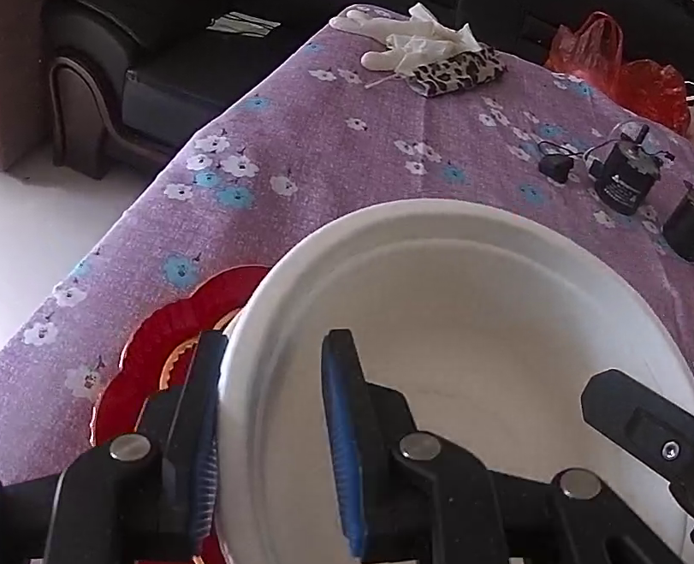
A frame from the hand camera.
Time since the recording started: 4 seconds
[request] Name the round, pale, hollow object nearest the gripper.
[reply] It is a white bowl.
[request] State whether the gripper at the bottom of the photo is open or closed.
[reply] The gripper is open, with a gap between its two jaws.
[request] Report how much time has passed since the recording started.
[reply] 4 seconds have passed since the recording started.
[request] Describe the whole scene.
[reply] A gripper reaches over a table covered with a purple floral cloth, with one jaw on each side of the rim of a white bowl. A red scalloped dish sits partly beneath the bowl, and farther back are a leopard-print item with pale gloves, some black devices and a red plastic bag. Dark leather seating stands behind the table.
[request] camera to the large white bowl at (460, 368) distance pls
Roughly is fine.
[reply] 169 mm
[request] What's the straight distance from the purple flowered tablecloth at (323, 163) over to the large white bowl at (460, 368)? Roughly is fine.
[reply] 271 mm
